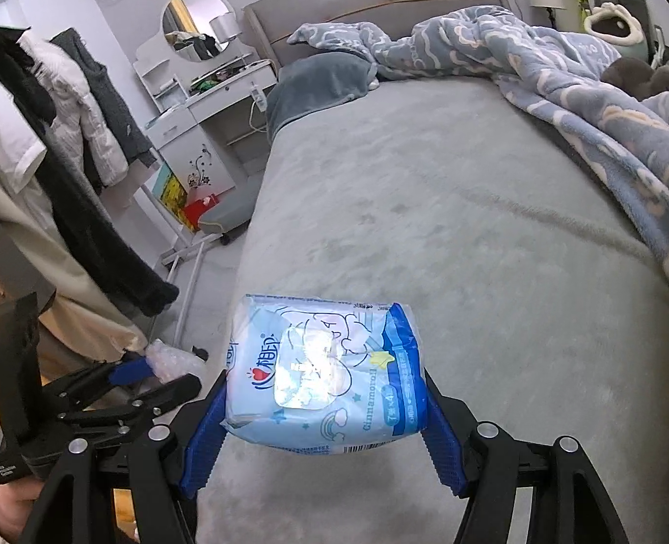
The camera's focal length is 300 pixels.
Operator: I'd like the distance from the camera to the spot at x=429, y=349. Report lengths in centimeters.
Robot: It's about 20.1 centimeters away.
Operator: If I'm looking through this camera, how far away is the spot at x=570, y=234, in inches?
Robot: Roughly 8.6 inches.
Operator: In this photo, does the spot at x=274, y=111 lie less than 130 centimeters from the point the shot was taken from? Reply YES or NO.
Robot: YES
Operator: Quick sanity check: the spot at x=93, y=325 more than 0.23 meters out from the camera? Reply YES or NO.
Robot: YES
